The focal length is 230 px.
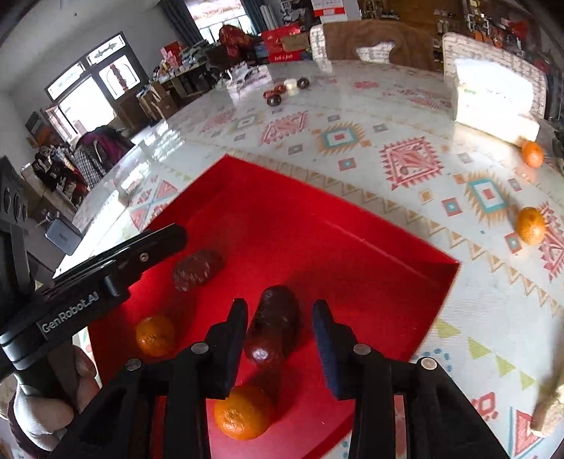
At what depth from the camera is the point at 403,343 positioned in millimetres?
111

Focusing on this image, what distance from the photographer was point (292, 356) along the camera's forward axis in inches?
4.98

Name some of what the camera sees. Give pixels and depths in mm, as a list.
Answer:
- oranges [243, 411]: 89 mm
- table [356, 112]: 291 mm

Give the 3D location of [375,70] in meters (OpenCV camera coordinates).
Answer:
(0.225, -0.390, 0.419)

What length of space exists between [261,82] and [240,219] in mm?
505

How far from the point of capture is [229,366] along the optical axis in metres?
0.07

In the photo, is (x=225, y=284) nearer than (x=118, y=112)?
Yes

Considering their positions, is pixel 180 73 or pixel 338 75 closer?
pixel 338 75

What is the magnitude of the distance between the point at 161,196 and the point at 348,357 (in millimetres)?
317

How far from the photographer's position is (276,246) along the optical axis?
0.597 feet

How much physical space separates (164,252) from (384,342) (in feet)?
0.49

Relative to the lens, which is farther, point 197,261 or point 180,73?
point 180,73

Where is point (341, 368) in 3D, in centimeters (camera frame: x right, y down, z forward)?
(2.1, 4.8, 6.7)

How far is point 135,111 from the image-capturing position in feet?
11.79

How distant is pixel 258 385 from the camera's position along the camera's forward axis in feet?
0.39

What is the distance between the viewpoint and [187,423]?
39 mm

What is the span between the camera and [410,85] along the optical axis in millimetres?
329

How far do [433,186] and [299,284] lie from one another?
0.15 meters
